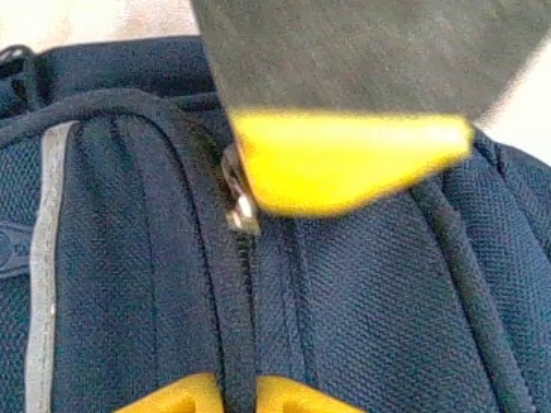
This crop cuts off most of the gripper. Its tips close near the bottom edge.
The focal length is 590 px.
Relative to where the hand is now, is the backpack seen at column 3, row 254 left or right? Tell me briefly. Should be left.
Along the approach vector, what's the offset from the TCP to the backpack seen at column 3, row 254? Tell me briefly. Roughly 5.9 centimeters.
